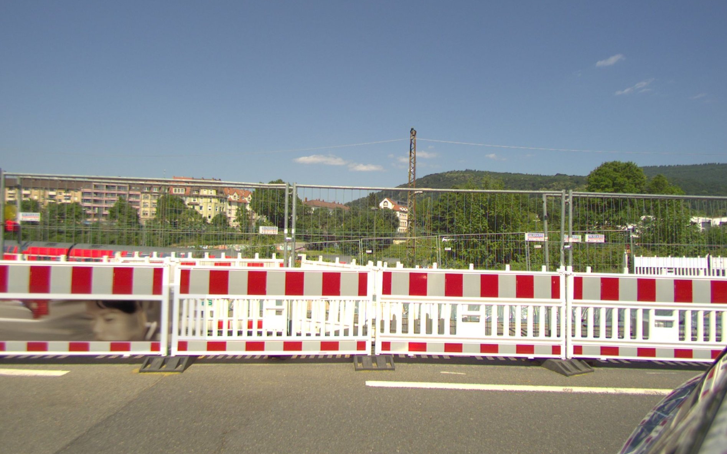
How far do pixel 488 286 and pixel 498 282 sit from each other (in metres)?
1.88

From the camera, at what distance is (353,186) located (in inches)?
186

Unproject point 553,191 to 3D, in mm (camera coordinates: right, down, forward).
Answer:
(2334, -425, 4725)

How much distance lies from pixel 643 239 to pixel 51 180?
914 inches

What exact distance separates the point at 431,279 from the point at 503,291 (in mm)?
5078

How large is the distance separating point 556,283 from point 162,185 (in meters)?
73.8

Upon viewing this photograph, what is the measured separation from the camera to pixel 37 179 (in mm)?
4580

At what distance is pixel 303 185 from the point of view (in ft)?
15.5

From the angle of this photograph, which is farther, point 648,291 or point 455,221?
point 455,221

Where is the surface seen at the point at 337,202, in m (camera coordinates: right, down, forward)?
(-0.33, -0.30, 4.76)

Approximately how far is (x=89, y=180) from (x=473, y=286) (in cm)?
1269

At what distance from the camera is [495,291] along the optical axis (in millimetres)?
14157

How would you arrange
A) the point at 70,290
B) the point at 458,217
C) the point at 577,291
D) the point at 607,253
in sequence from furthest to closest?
the point at 458,217
the point at 607,253
the point at 577,291
the point at 70,290

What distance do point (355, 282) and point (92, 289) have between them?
49.9 feet

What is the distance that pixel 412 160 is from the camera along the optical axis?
31405 mm

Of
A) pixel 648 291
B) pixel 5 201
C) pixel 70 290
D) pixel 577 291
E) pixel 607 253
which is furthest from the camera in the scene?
pixel 607 253

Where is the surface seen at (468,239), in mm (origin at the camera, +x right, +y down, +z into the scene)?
(5871, 676, 21431)

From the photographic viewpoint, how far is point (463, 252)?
21326 mm

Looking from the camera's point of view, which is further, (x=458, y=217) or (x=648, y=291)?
(x=458, y=217)

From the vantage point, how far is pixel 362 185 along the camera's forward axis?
4.70 m

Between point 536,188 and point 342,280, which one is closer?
point 536,188

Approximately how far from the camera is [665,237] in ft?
63.9

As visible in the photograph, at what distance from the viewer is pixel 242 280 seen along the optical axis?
2396 cm
